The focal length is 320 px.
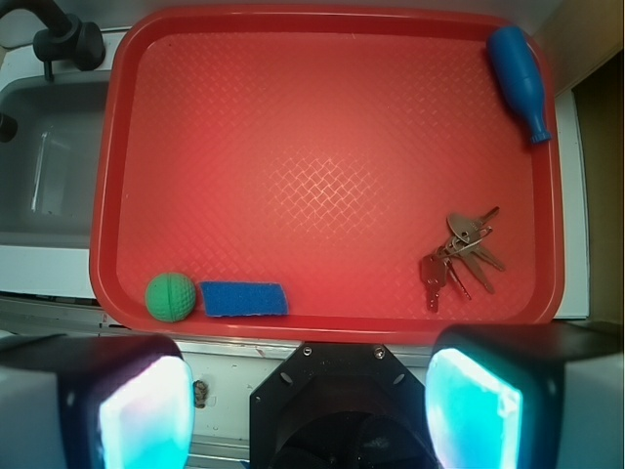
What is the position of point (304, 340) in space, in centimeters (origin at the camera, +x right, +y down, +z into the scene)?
(0.6, 8.6, 27.3)

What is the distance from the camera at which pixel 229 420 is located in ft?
0.93

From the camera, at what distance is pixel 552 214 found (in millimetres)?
273

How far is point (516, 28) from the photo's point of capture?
0.28m

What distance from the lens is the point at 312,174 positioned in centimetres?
29.7

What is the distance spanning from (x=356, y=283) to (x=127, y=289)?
0.21 m

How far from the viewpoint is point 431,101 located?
0.30 m

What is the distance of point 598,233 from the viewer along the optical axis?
0.921 ft

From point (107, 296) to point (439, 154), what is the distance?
0.33 meters

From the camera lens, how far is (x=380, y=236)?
0.952 feet

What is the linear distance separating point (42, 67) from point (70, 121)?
0.269 ft

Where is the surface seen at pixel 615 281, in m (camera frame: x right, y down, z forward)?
(0.292, 0.039, 0.264)

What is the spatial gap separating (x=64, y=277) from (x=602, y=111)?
54.3cm

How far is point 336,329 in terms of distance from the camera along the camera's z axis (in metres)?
0.27

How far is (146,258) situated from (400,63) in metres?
0.30

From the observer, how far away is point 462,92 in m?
0.30

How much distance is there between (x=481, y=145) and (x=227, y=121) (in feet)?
0.80

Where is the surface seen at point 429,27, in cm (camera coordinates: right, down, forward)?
(12.9, -20.6, 29.9)
